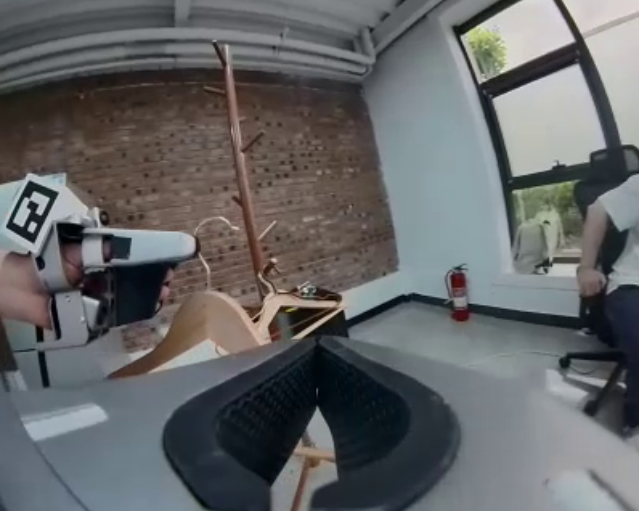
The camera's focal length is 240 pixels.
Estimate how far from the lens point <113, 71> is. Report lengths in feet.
roughly 4.0 ft
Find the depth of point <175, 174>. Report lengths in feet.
roughly 5.2 ft
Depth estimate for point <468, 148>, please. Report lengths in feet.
roughly 5.3 ft
